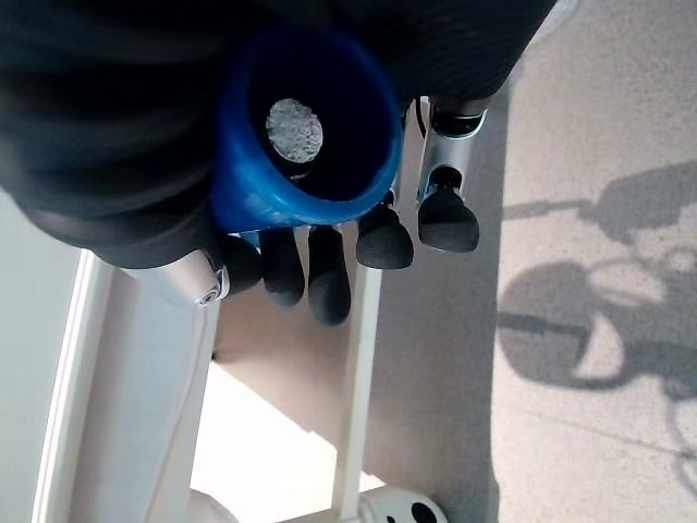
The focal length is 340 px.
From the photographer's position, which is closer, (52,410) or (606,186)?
(52,410)

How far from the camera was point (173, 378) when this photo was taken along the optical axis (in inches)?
10.99

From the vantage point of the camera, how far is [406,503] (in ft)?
1.853

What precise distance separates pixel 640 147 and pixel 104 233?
602mm

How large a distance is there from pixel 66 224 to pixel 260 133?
40mm

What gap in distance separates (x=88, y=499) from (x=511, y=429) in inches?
19.92

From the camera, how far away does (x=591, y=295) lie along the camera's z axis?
0.458 m

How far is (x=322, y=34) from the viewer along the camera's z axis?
0.065 metres

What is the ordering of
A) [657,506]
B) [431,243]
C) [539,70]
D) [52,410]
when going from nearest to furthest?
1. [431,243]
2. [52,410]
3. [657,506]
4. [539,70]

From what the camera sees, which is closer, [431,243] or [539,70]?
[431,243]

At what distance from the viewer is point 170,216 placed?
0.071 meters

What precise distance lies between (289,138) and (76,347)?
23.5cm

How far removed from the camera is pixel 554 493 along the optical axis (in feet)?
1.459

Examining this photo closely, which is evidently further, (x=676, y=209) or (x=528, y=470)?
(x=528, y=470)

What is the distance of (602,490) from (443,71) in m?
0.535

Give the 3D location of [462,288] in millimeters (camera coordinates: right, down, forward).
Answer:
(224, 17, 597)

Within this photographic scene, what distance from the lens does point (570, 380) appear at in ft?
1.504

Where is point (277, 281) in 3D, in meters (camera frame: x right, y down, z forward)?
(-0.019, 0.001, 0.120)

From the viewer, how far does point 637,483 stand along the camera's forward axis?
1.268 feet

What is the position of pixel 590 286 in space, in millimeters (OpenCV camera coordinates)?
(344, 10, 461)

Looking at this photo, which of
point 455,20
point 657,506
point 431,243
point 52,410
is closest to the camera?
point 455,20

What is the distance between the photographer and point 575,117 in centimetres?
50.8

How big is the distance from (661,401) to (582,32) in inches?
20.79
